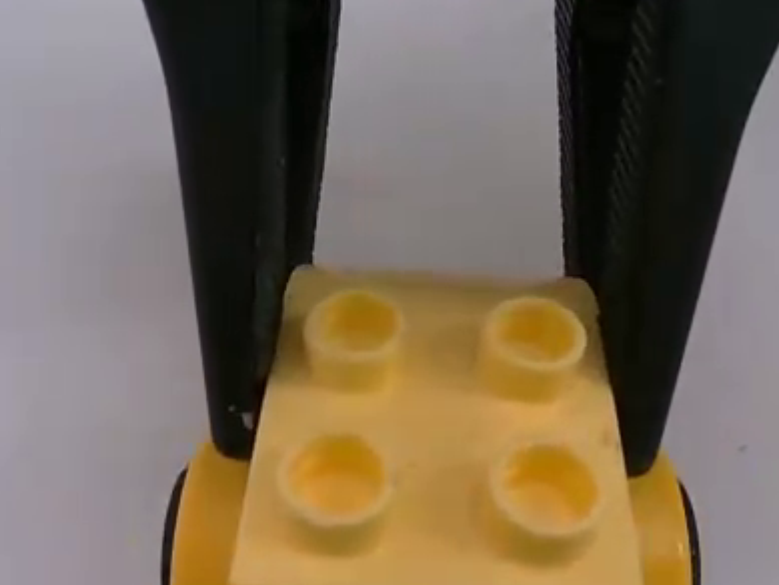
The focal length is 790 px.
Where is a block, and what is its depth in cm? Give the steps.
Position in the image: (439, 513)
Edge pixels: (254, 460), (624, 470)
Span in pixels = √((624 − 254)² + (470 − 460)²) = 370 px
Actual span ≈ 3.5 cm
Depth = focal length × actual span ÷ span in pixels = 790 × 3.5 ÷ 370 = 7.5 cm
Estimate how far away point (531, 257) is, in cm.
16.4
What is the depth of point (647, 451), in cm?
8.5
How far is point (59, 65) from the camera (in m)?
0.215
